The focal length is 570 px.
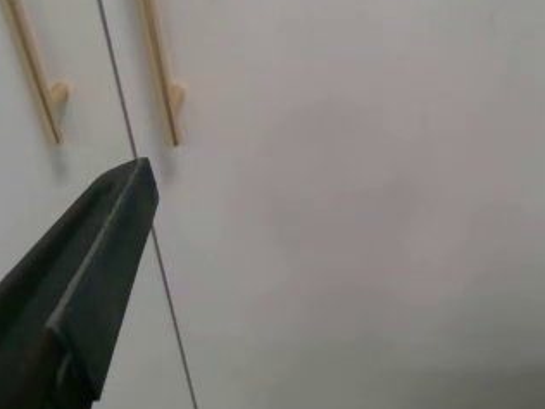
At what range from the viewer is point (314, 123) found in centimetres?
36.5

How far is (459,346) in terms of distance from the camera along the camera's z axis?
48.0cm

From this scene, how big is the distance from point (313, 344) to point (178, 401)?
162mm

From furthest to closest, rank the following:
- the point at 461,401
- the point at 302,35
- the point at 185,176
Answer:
the point at 461,401 → the point at 185,176 → the point at 302,35

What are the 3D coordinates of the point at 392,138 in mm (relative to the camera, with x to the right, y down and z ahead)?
(79, -43, 366)

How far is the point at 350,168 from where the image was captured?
0.38 metres

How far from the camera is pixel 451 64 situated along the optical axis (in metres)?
0.33

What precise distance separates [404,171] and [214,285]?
0.599 ft

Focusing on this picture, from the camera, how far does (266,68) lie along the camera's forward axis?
13.61 inches

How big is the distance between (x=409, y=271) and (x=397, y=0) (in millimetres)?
210

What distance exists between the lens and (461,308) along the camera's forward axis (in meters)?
0.45

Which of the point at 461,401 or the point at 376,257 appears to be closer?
the point at 376,257

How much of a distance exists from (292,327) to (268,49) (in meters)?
0.25

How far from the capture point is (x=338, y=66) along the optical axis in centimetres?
34.0

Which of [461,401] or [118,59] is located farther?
[461,401]

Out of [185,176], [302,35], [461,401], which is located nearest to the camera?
[302,35]

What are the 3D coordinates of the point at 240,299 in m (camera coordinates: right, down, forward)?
(-0.026, 0.078, 0.471)

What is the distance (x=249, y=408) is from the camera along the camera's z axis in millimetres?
566

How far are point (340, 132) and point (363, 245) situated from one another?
0.10 m

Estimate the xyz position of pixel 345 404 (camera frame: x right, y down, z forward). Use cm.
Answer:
(7.2, 19.5, 54.8)

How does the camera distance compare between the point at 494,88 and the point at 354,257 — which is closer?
the point at 494,88

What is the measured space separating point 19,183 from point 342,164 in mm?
230

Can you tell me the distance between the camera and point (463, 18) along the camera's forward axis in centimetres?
31.4
